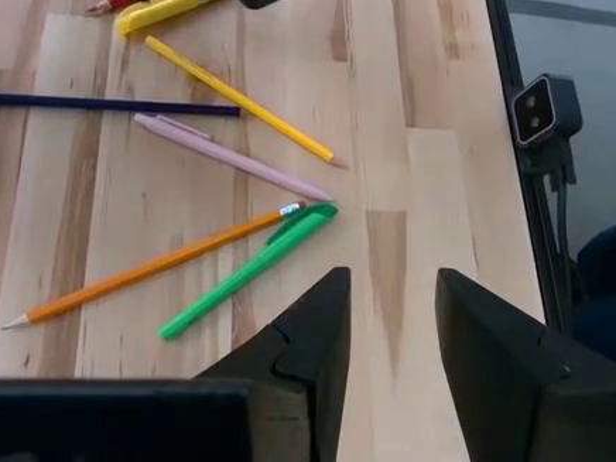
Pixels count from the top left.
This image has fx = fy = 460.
Prompt: vertically in the picture, does the yellow pencil seen at [153, 43] go down or up to reach the green pen seen at [310, 219]?
[A] down [B] up
Response: [A]

Prompt: To end up at the green pen seen at [310, 219], should the yellow pencil seen at [153, 43] be nudged left or right?
[A] left [B] right
Response: [B]

Prompt: In image coordinates, must the green pen seen at [310, 219] move up or down to reach the orange pencil seen at [91, 293]?
[A] up [B] down
Response: [B]

